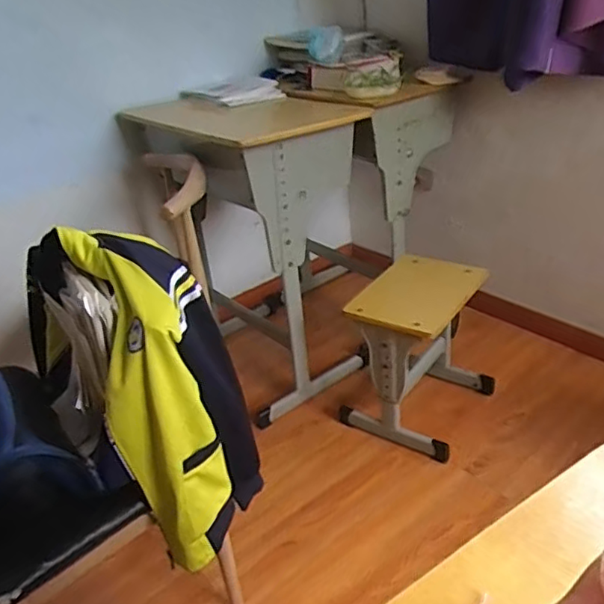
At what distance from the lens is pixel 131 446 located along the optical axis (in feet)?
2.749

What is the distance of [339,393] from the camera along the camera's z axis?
1.715 metres

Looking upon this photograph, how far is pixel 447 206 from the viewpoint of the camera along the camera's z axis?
1.793m

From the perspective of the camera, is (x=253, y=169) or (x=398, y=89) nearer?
(x=253, y=169)

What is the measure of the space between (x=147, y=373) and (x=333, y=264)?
4.821 ft

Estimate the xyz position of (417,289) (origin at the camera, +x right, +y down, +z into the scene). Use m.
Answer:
(0.277, -0.030, 1.418)

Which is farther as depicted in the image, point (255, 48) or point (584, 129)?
point (255, 48)

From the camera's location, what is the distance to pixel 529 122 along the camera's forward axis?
5.062ft

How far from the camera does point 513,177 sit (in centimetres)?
164.7

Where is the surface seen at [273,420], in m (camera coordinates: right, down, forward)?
(-0.077, 0.318, 1.591)

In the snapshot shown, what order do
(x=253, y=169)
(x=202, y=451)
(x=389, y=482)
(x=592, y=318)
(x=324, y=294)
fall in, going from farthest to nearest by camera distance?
1. (x=324, y=294)
2. (x=592, y=318)
3. (x=389, y=482)
4. (x=253, y=169)
5. (x=202, y=451)

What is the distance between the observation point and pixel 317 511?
1361 millimetres

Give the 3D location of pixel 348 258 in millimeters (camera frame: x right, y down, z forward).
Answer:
(176, -165, 2227)

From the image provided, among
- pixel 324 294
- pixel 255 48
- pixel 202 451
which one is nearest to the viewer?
pixel 202 451

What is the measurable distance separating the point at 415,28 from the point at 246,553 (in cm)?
162.4

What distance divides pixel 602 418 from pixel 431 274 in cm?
62.5

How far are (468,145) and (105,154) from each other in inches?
46.97

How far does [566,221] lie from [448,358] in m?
0.502

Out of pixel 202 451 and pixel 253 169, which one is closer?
pixel 202 451

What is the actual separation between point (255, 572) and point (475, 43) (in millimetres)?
1362

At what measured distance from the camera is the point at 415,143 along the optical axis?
1.599m

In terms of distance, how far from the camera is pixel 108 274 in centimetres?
84.0

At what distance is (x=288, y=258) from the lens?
1435mm
